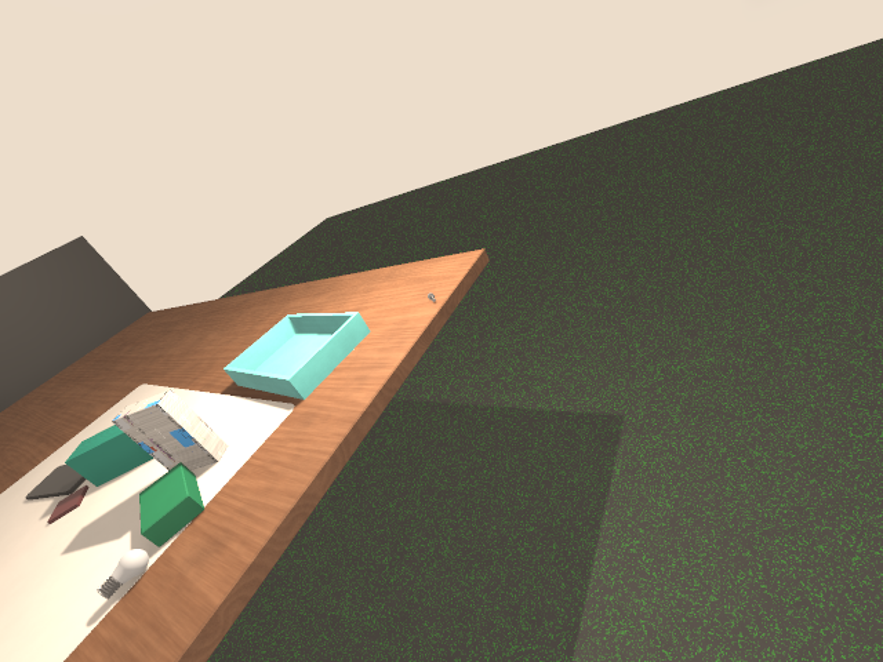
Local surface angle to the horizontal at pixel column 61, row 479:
0°
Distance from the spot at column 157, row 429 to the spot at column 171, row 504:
112 millimetres
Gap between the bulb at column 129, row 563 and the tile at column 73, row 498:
282 millimetres
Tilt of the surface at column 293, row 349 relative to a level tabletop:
0°
